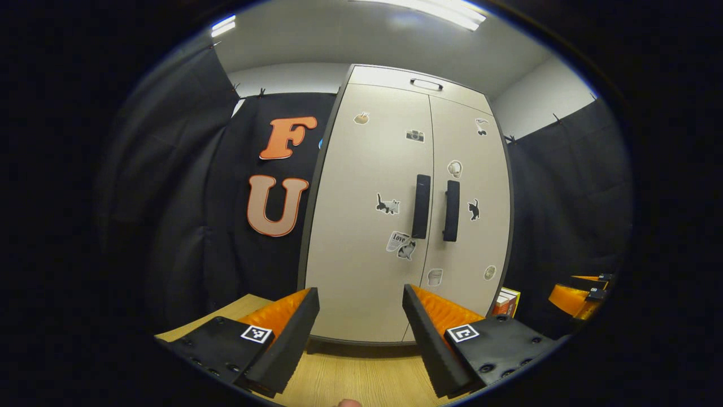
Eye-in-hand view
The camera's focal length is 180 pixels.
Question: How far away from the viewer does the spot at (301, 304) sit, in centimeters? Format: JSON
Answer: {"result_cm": 10.9}

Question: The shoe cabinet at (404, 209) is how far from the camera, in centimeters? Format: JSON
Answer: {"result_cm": 37.4}

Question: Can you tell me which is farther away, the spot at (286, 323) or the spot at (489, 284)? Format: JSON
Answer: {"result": "spot at (489, 284)"}

